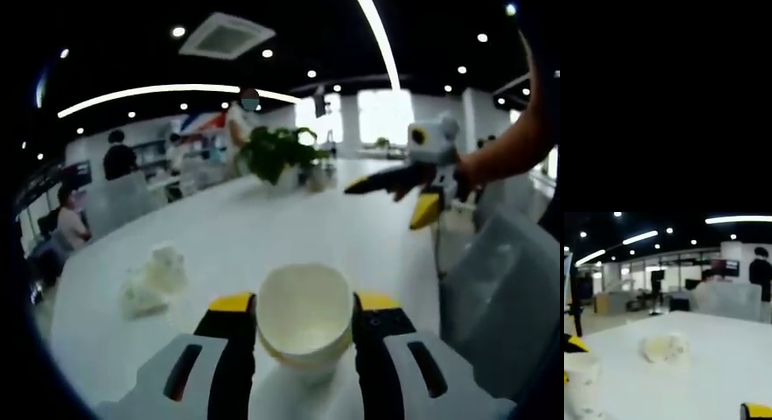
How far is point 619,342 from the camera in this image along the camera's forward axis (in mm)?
619

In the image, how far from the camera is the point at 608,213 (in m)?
3.11

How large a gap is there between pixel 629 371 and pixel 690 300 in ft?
13.81

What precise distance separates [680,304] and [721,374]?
172.55 inches

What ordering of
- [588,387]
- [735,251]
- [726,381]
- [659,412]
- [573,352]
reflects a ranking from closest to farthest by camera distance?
[588,387], [573,352], [659,412], [726,381], [735,251]

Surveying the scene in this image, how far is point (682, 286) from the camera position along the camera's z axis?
5.83 meters

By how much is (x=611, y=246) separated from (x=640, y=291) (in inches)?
77.97

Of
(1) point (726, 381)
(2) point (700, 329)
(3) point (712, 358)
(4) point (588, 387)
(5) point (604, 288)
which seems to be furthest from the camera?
(5) point (604, 288)

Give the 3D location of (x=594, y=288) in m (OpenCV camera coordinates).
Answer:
(-2.639, -1.072, 5.411)

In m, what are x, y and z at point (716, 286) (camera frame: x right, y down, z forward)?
(0.379, -0.234, 1.191)

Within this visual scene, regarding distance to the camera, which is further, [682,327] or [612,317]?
[612,317]

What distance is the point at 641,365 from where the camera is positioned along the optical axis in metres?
0.43

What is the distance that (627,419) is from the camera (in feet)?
0.74

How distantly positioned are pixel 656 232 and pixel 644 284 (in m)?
2.09

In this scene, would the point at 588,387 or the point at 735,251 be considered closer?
the point at 588,387

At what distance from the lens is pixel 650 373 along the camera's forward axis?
38.8 cm

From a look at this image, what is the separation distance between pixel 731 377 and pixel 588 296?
5999 mm

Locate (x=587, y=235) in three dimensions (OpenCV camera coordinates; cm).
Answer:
(-231.7, -253.7, 398.5)

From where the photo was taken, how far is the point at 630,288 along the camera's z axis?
568.1 cm

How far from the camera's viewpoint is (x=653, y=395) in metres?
0.30

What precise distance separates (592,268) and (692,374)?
5918 mm

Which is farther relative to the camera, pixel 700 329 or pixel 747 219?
pixel 747 219

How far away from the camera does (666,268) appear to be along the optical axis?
5828mm
